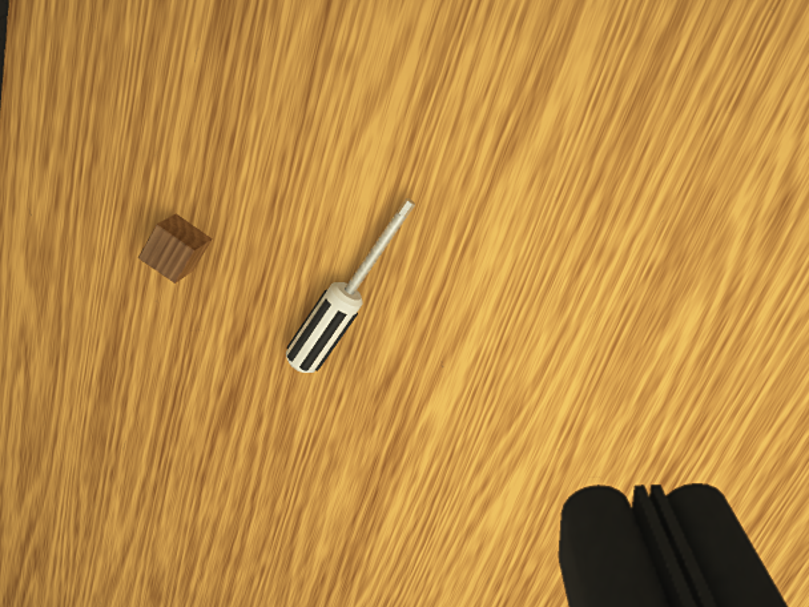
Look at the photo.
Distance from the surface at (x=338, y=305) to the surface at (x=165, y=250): 12 cm
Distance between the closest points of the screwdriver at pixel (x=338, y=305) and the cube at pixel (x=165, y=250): 8 cm
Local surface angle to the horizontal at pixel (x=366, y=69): 0°
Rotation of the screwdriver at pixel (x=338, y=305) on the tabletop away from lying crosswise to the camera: 57°
